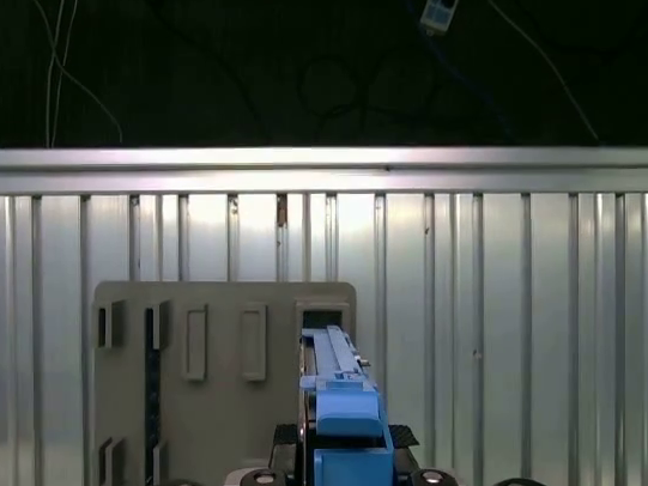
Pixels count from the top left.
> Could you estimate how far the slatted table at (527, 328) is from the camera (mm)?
389
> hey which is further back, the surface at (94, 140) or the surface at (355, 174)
surface at (94, 140)
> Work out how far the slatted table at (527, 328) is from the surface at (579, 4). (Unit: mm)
1227
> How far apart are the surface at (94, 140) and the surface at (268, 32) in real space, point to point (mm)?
530
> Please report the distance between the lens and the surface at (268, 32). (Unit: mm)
1237
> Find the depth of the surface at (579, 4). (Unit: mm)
1272
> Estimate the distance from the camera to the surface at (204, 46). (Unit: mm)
1231
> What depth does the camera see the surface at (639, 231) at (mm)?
397
